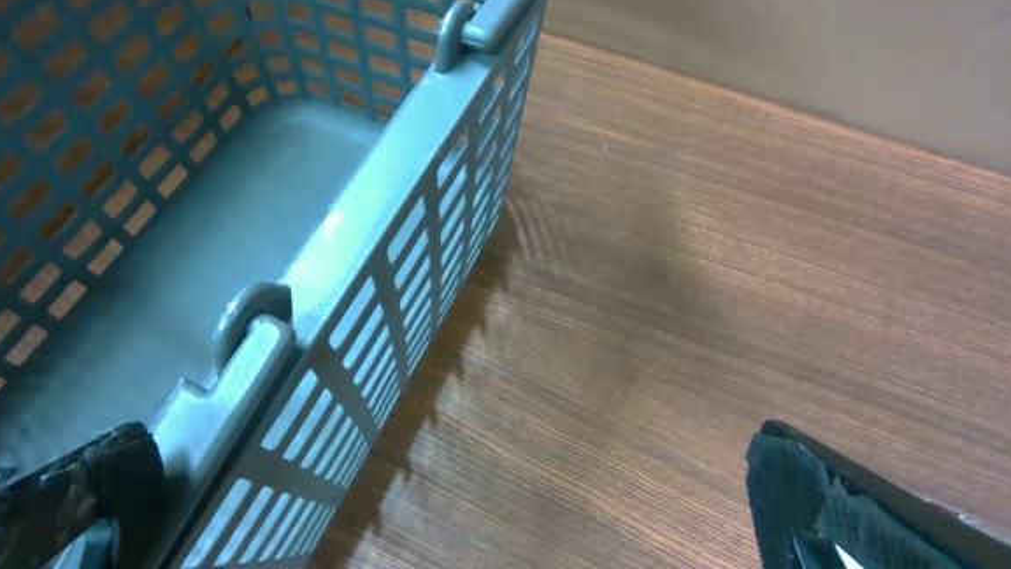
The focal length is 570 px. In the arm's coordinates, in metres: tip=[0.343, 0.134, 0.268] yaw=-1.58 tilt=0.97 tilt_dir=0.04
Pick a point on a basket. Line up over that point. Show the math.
Basket: at (134, 285)
Going straight down, the gripper lands at: (485, 539)
Gap right in the image ~ -0.254 m
Gap up in the image ~ 0.162 m
Image right, in the arm's axes = (cos(yaw), sin(yaw)) = (cos(-1.58), sin(-1.58)) = (-0.009, -1.000)
Image up, in the arm's axes = (-sin(yaw), cos(yaw)) = (1.000, -0.009)
Move = gap right * image right + gap up * image up = -0.254 * (-0.009, -1.000) + 0.162 * (1.000, -0.009) = (0.164, 0.253) m
Goal = tip + move = (0.343, 0.134) + (0.164, 0.253) = (0.507, 0.387) m
Distance to move = sqrt(0.164**2 + 0.253**2) = 0.302 m
Lined up already (within 0.02 m)? 0.302 >= 0.02, so no
